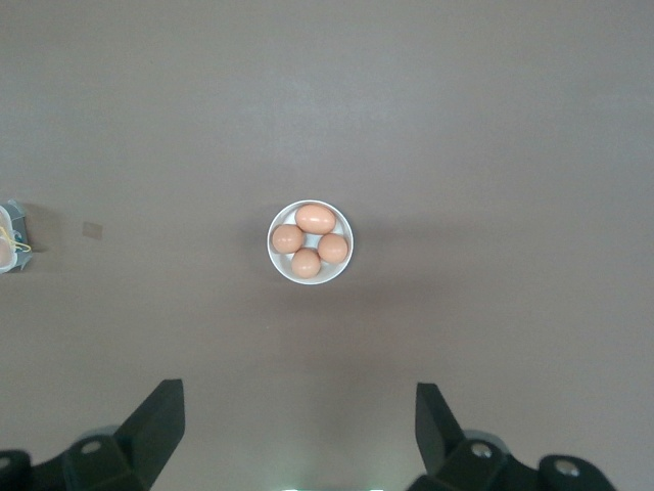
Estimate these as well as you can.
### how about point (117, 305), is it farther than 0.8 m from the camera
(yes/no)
no

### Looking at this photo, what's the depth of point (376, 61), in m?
Looks like 0.541 m.

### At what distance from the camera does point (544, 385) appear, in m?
The depth is 0.642 m.

